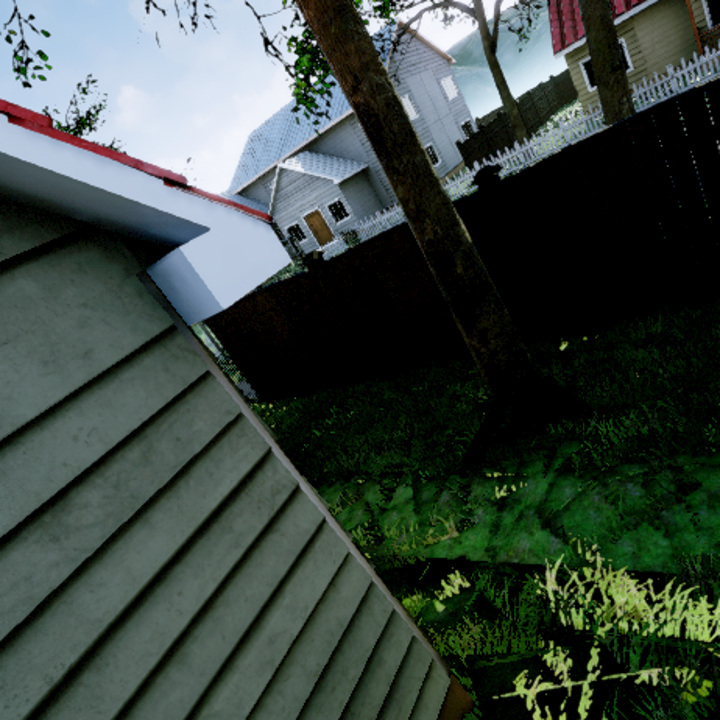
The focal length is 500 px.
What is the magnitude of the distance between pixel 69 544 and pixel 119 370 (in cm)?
66

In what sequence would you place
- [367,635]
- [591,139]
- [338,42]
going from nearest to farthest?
[367,635]
[338,42]
[591,139]

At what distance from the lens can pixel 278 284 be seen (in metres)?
9.08

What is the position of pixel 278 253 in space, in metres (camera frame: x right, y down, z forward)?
(-0.38, -0.51, 2.46)

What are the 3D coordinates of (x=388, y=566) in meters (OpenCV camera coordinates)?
(0.32, 2.08, 5.02)

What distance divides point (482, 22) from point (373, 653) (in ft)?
81.4

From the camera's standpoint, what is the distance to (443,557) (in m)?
4.56

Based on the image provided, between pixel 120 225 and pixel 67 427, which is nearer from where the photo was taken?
pixel 67 427

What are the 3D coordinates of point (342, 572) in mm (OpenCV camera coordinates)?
(-80, 1150, 2721)

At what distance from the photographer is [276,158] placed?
3410 cm

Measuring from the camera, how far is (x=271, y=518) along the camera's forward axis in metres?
2.47

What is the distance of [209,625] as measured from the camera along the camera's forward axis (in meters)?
2.18

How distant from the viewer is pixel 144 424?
84.9 inches

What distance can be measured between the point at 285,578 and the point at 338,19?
4376 mm

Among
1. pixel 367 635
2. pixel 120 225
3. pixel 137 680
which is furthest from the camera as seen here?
pixel 367 635

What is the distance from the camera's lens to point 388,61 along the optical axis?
1121 inches

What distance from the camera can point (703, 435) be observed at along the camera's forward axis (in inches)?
153

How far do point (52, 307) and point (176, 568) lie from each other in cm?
113

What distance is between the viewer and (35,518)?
184cm

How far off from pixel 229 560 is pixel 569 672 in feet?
8.31

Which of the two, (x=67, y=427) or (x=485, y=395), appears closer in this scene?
(x=67, y=427)

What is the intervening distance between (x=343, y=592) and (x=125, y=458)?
4.42 feet

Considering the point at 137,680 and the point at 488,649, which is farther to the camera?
the point at 488,649
